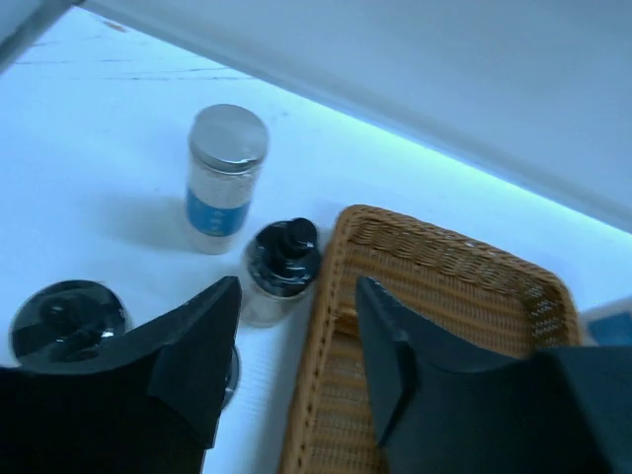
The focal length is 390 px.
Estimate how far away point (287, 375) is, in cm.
36.3
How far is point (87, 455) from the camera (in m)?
0.06
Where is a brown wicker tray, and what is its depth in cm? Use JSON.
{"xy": [497, 300], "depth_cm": 46.7}
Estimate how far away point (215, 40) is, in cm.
53.9
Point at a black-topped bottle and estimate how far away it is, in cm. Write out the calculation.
Pixel: (281, 257)
Opposite edges: (243, 271), (317, 273)
Apparent span = √((317 − 243)² + (273 − 271)²) = 74 px
Real span ≈ 5.8 cm
Distance from the camera = focal length × real span ÷ apparent span = 390 × 5.8 ÷ 74 = 30.6 cm
